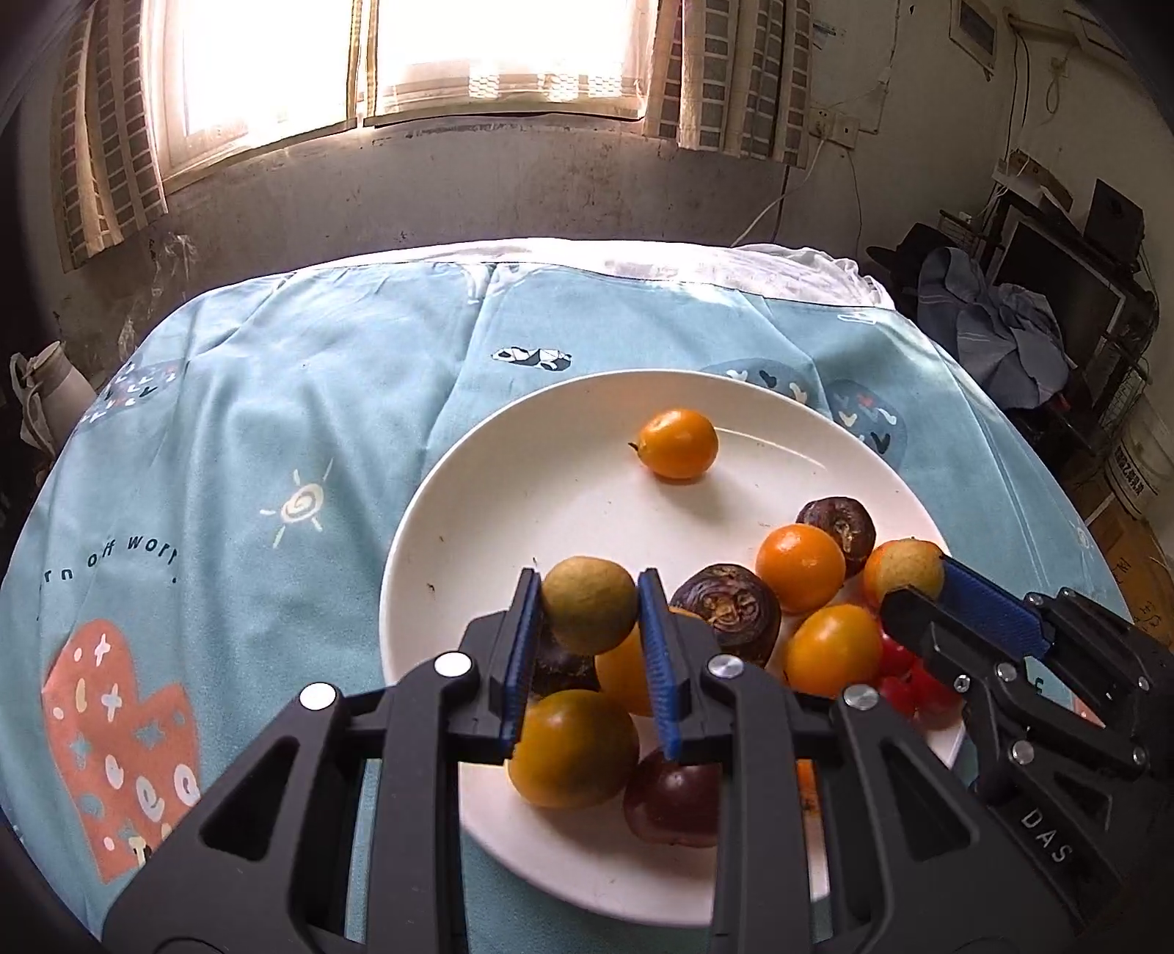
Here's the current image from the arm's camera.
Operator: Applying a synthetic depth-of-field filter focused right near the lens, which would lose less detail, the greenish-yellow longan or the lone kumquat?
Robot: the greenish-yellow longan
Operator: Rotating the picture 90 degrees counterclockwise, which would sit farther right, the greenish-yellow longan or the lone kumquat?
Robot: the greenish-yellow longan
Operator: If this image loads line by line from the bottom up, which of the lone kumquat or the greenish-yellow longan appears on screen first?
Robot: the greenish-yellow longan
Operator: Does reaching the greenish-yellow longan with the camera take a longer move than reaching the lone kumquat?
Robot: no
